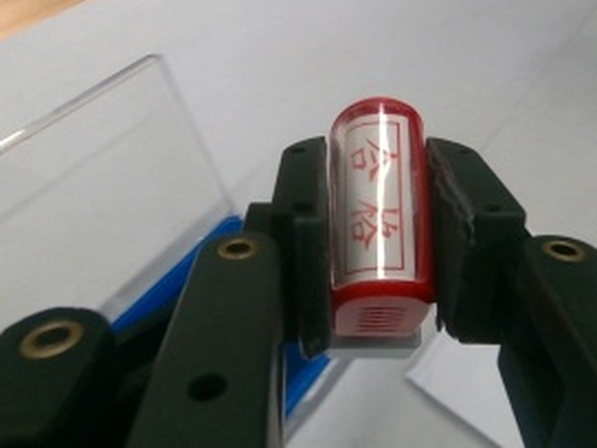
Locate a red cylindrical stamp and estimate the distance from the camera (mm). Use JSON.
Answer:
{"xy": [378, 214], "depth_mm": 98}

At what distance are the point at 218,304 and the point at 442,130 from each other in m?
0.265

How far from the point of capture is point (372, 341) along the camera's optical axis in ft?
0.365

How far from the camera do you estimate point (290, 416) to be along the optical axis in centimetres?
20.1

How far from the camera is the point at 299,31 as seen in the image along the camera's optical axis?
0.351 m

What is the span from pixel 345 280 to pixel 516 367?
1.41 inches

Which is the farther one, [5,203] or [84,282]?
[5,203]

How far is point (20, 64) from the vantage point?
31.6 cm

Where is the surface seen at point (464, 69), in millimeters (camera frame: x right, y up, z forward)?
(121, 113, 338)

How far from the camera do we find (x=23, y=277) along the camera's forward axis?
0.236m

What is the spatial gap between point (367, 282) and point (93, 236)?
193 millimetres

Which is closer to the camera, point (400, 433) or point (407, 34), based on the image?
point (400, 433)

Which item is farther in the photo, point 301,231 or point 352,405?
point 352,405

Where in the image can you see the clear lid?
(42, 214)

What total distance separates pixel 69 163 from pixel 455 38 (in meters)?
0.283

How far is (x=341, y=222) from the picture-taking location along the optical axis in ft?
0.333

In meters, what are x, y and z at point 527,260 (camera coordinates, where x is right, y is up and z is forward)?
(0.037, -0.006, 0.074)

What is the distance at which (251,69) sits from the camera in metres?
0.325

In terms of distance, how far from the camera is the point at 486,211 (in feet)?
0.263
